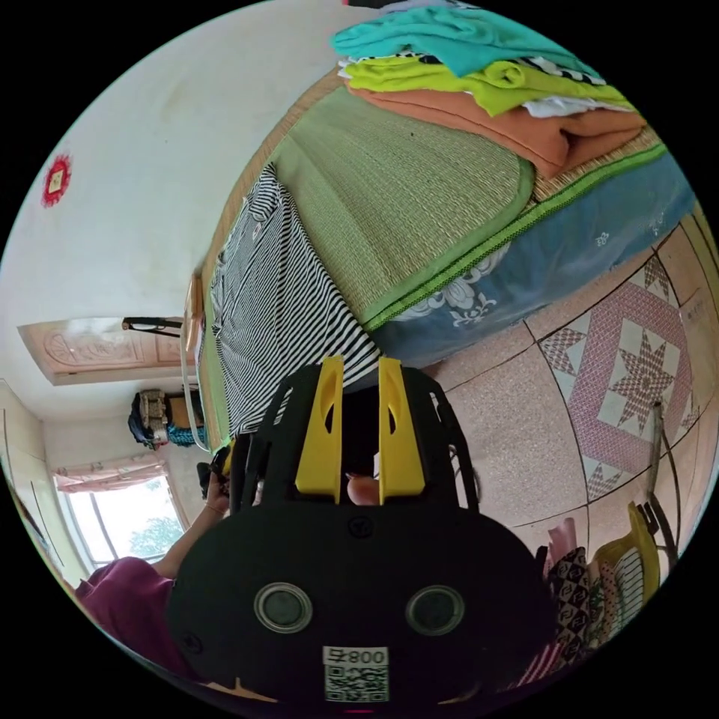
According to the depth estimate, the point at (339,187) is 30.3 cm from the camera.
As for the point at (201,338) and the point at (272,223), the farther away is the point at (201,338).
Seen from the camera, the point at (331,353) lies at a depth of 30.8 cm.
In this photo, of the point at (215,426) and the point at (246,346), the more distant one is the point at (215,426).
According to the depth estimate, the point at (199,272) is 117.0 cm from the camera.
